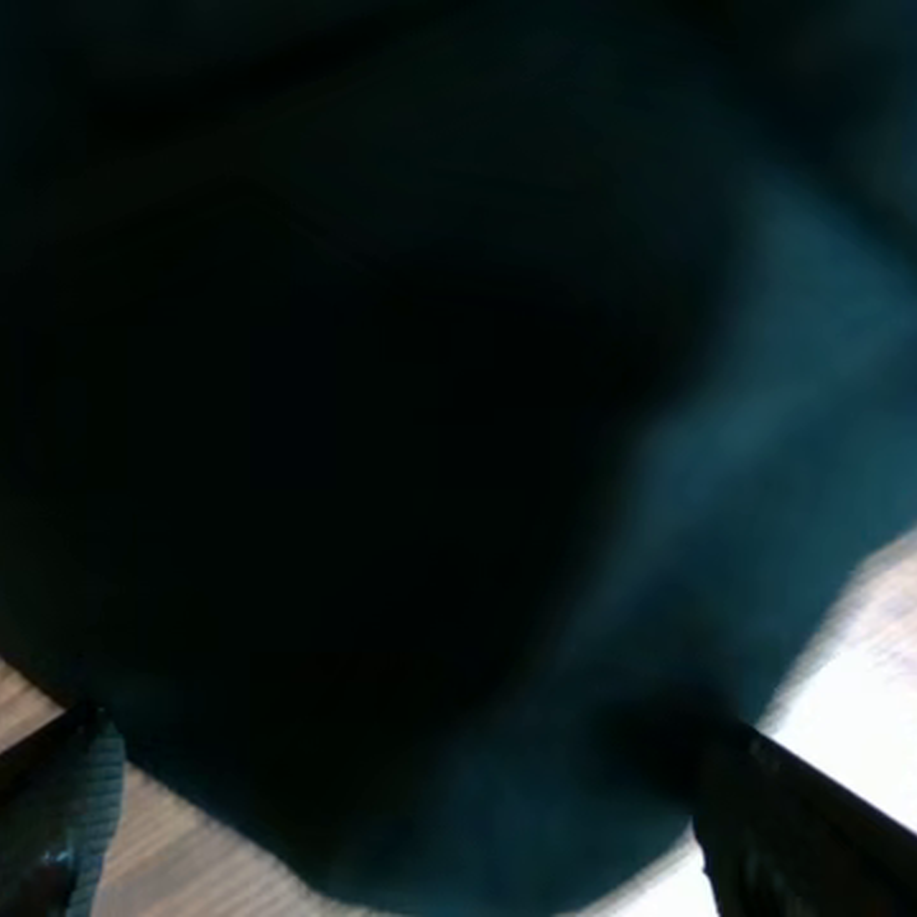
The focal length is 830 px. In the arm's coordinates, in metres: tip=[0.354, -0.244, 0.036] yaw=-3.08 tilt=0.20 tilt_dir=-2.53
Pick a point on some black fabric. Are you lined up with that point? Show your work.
Black fabric: at (388, 355)
Spot straight below the gripper: (364, 578)
Offset right in the image ≈ 0.005 m
Offset up in the image ≈ 0.035 m
Image right, in the arm's axes = (cos(yaw), sin(yaw)) = (cos(-3.08), sin(-3.08)) = (-0.998, -0.062)
Image up, in the arm's axes = (-sin(yaw), cos(yaw)) = (0.062, -0.998)
Move = offset right × image right + offset up × image up = 0.005 × (-0.998, -0.062) + 0.035 × (0.062, -0.998) = (-0.003, -0.035) m
Goal = tip + move = (0.354, -0.244) + (-0.003, -0.035) = (0.351, -0.279) m
Length of the move = √((-0.003)² + (-0.035)²) = 0.035 m
Lined up (within 0.02 m)? 0.035 ≥ 0.02, so no
